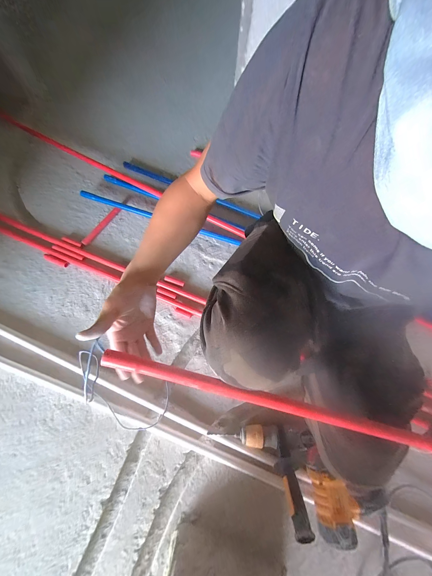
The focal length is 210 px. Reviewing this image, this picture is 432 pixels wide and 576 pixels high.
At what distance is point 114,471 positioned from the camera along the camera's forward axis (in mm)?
612

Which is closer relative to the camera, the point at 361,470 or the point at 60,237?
the point at 361,470

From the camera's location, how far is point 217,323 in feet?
1.001

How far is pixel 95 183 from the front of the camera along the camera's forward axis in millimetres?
855

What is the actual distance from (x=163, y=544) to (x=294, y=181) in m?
0.913

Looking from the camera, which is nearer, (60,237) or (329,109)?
(329,109)

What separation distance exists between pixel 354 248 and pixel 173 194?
1.018 ft

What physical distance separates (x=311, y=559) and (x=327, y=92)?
98.6 centimetres

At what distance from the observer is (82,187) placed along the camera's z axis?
832 mm

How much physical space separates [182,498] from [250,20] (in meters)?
1.174

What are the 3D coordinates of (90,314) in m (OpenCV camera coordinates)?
(-0.419, 0.087, 0.711)

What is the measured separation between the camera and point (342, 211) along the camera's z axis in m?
0.229

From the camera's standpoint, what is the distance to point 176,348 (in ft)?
2.277

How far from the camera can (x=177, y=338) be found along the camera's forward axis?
0.696m

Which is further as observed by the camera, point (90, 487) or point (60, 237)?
point (60, 237)

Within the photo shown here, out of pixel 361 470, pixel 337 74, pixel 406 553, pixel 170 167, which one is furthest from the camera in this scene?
pixel 170 167

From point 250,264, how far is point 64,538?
2.881 ft

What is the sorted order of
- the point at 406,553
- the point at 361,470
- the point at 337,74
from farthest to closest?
the point at 406,553 → the point at 361,470 → the point at 337,74

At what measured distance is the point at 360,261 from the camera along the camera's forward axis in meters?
0.259

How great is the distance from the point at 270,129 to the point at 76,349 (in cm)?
77.0

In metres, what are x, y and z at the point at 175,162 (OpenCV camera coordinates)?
(-0.215, -0.667, 1.137)

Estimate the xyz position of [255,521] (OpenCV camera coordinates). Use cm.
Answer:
(11.4, 67.4, 61.6)

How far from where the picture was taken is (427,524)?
585 millimetres
